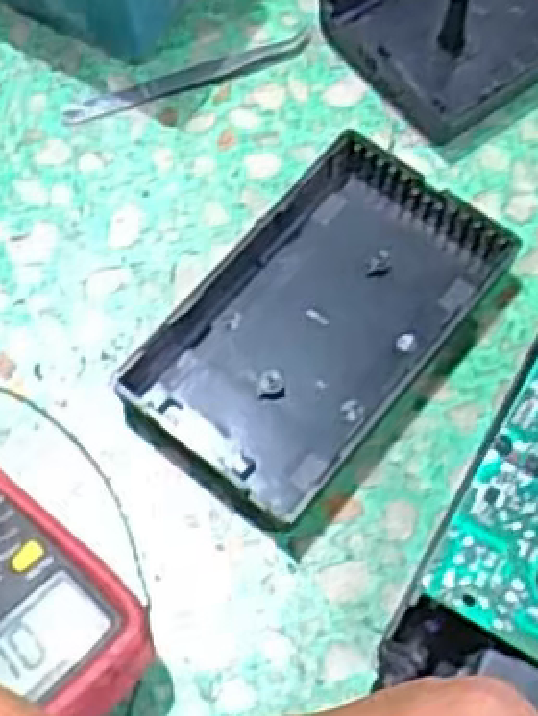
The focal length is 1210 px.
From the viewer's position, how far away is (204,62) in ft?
1.79

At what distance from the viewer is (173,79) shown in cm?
54.3

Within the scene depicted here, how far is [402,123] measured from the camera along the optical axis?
1.752 feet

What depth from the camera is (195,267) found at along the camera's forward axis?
502 millimetres

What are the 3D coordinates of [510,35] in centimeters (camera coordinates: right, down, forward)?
(11.5, -15.4, 57.4)

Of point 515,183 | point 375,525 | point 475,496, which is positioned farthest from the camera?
point 515,183

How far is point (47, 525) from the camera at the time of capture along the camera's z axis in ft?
1.35

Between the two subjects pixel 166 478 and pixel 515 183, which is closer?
pixel 166 478

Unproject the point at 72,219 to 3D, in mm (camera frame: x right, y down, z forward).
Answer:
(-84, -59, 512)

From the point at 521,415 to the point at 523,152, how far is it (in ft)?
0.50

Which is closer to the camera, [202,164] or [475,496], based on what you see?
[475,496]

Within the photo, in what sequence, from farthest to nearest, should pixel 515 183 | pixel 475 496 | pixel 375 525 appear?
pixel 515 183 > pixel 375 525 > pixel 475 496

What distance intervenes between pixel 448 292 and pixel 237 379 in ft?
0.31

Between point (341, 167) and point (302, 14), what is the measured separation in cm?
9.8

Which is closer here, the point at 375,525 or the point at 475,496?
the point at 475,496

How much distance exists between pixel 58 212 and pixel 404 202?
0.485 feet

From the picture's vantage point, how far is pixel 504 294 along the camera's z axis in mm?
500

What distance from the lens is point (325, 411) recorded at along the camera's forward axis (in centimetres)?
47.8

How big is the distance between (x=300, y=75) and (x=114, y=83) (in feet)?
0.28

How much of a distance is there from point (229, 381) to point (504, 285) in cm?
12.1

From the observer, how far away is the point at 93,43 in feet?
1.82

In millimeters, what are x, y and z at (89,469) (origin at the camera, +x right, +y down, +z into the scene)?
(-69, 43, 465)

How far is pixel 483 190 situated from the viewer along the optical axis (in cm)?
51.9
